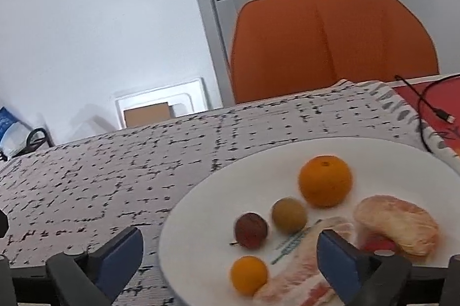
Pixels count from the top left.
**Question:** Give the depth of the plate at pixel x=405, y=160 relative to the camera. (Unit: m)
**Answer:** Approximately 0.259 m.

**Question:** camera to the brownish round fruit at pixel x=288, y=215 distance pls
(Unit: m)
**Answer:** Depth: 0.252 m.

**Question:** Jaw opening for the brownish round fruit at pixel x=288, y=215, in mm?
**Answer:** It's about 25 mm across.

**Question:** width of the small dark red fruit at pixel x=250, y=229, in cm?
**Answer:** 2.5 cm wide.

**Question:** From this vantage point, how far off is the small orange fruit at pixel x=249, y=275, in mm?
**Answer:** 209 mm, roughly.

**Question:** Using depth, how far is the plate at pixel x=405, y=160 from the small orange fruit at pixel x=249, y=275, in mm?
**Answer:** Looks like 148 mm.

